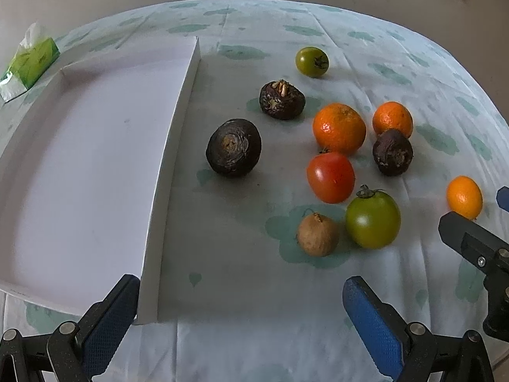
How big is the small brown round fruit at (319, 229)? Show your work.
Real size ≈ 2.4 cm
Opposite edges: (308, 255), (326, 216)
Size in pixels = √((326 − 308)² + (255 − 216)²) = 43 px
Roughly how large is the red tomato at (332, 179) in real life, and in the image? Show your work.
Real size ≈ 3.4 cm
Opposite edges: (321, 153), (342, 202)
Size in pixels = √((342 − 321)² + (202 − 153)²) = 53 px
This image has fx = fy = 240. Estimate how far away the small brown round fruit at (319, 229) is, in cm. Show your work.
Distance = focal length × real size / size in pixels = 240 × 2.4 / 43 = 13.4 cm
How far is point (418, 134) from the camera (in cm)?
19.4
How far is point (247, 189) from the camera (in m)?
0.163
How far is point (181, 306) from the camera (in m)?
0.128
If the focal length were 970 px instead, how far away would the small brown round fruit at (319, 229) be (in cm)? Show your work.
Distance = focal length × real size / size in pixels = 970 × 2.4 / 43 = 54.1 cm
